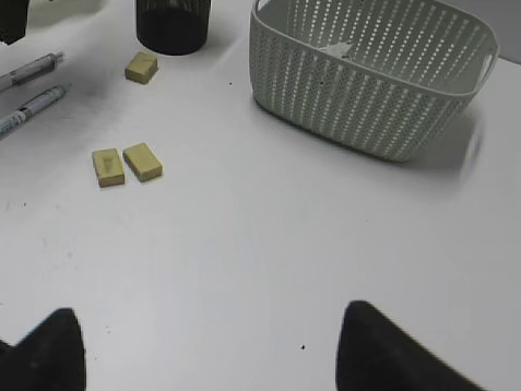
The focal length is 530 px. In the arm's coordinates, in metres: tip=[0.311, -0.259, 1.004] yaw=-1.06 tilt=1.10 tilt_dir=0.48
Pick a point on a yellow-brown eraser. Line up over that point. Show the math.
Yellow-brown eraser: at (145, 165)
Spot straight below the gripper: below the picture
Error right in the picture ≈ -0.038 m
Error up in the picture ≈ 0.274 m
Picture right, in the arm's axes = (cos(yaw), sin(yaw)) = (cos(-1.06), sin(-1.06)) = (0.489, -0.872)
Picture up, in the arm's axes = (-sin(yaw), cos(yaw)) = (0.872, 0.489)
Move = error right · picture right + error up · picture up = -0.038 · (0.489, -0.872) + 0.274 · (0.872, 0.489) = (0.220, 0.167) m
Target = tip + move = (0.311, -0.259) + (0.220, 0.167) = (0.531, -0.092) m
Distance to move = √(0.220² + 0.167²) = 0.276 m
Lined up before moving (within 0.02 m)? 0.276 ≥ 0.02, so no
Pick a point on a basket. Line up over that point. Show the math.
Basket: at (374, 72)
Spot straight below the gripper: below the picture
Error right in the picture ≈ 0.143 m
Error up in the picture ≈ 0.310 m
Picture right, in the arm's axes = (cos(yaw), sin(yaw)) = (cos(-1.06), sin(-1.06)) = (0.489, -0.872)
Picture up, in the arm's axes = (-sin(yaw), cos(yaw)) = (0.872, 0.489)
Move = error right · picture right + error up · picture up = 0.143 · (0.489, -0.872) + 0.310 · (0.872, 0.489) = (0.340, 0.027) m
Target = tip + move = (0.311, -0.259) + (0.340, 0.027) = (0.651, -0.232) m
Distance to move = √(0.340² + 0.027²) = 0.341 m
Lined up before moving (within 0.02 m)? 0.341 ≥ 0.02, so no
